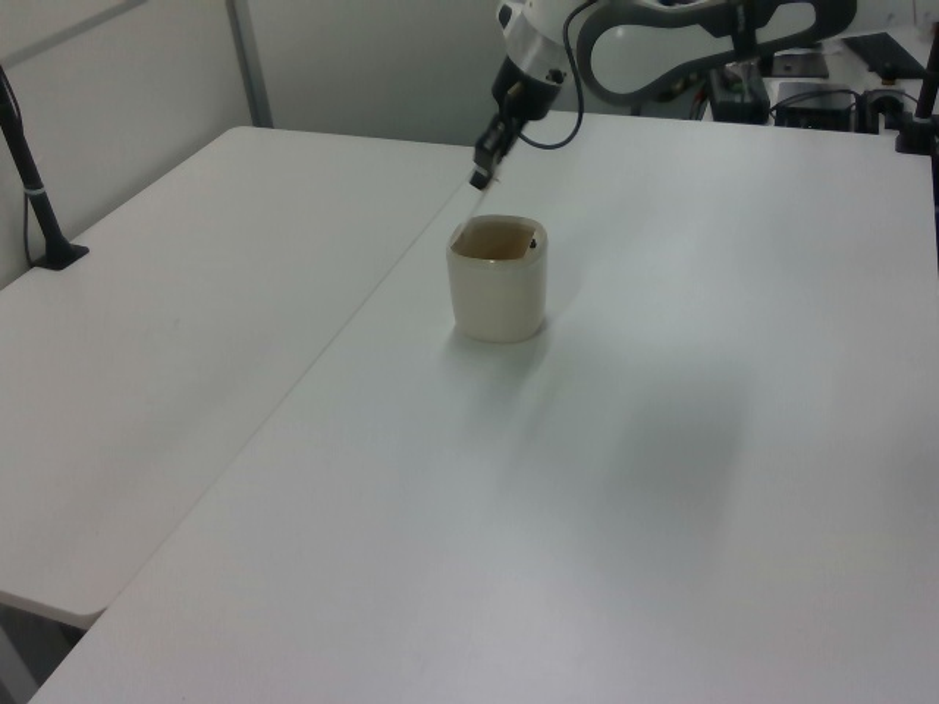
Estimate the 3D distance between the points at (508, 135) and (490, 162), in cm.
3.8
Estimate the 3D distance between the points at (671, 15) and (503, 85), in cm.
24.0
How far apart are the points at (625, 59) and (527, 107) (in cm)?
19.0
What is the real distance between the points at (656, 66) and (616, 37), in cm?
4.8
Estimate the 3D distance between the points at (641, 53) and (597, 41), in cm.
4.5
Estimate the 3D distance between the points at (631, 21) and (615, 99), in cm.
7.7
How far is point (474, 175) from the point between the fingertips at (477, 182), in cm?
2.2
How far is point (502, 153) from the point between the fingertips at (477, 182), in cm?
7.0
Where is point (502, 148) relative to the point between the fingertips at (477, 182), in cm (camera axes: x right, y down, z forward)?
3.0, -3.1, -5.7
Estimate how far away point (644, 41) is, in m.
0.858
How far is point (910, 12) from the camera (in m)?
0.828
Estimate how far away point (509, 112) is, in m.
1.045
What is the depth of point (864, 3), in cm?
81.9
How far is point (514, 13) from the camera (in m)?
1.023
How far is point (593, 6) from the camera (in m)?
0.943
